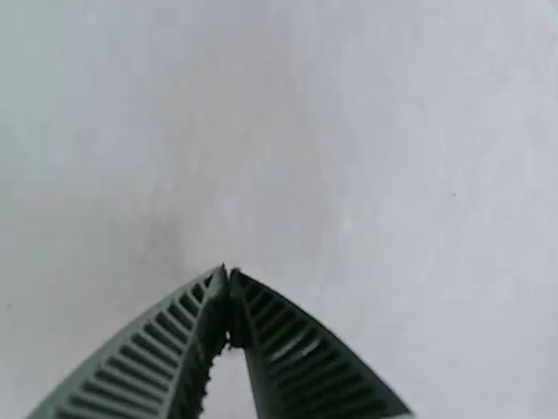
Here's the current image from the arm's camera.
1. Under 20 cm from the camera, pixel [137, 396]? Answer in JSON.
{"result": true}
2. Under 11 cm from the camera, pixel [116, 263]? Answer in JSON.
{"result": false}
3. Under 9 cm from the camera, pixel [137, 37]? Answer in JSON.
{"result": false}
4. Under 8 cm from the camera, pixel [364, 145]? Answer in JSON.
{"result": false}
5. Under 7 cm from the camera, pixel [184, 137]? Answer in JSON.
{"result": false}
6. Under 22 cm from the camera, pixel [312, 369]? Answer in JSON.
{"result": true}
